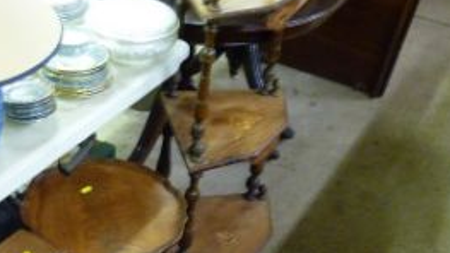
depth from camera for the white ceramic pot near [134, 26]
roughly 2.38 metres
